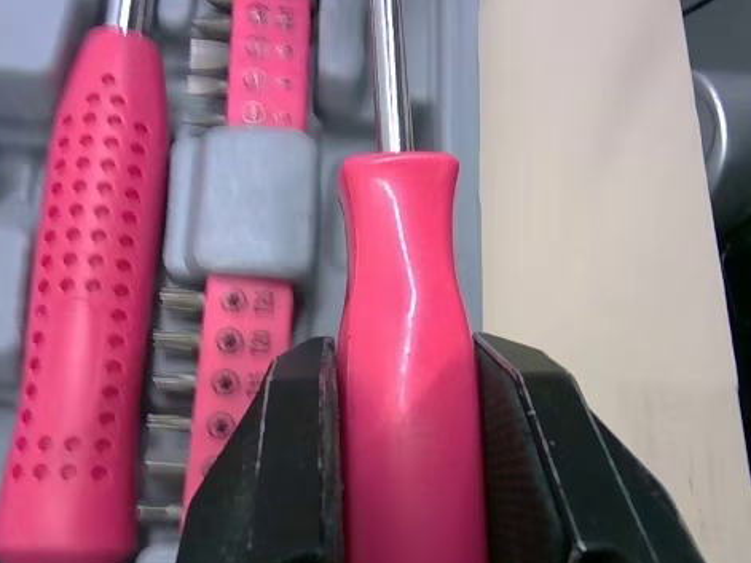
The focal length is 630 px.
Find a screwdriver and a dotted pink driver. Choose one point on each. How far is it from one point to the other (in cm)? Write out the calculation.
Screwdriver: at (404, 257), depth ≈ 9.1 cm
Dotted pink driver: at (75, 305), depth ≈ 10.8 cm
Offset in the image plane ≈ 5.7 cm
Depth offset = 10.8 - 9.1 = 1.7 cm
Straight-line distance = sqrt(offset in the image plane^2 + depth offset^2) = sqrt(5.7^2 + 1.7^2) = 5.9 cm
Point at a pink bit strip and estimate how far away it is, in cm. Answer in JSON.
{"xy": [244, 322], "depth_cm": 11.1}
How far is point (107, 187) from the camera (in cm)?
11.4
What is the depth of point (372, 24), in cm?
12.2
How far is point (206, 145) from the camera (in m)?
0.117
